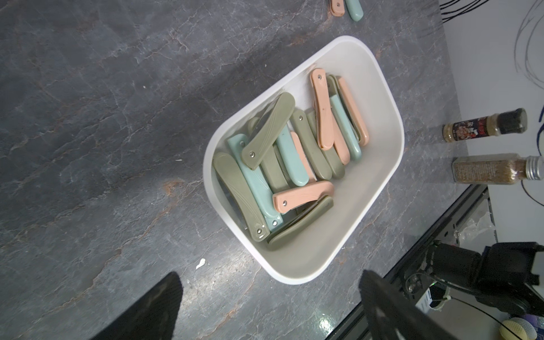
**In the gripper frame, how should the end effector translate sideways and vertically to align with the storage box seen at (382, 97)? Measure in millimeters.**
Right by 147mm, then up by 58mm

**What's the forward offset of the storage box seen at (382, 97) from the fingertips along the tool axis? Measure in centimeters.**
19.9cm

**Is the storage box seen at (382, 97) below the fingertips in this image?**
No

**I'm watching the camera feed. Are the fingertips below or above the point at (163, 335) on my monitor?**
Above

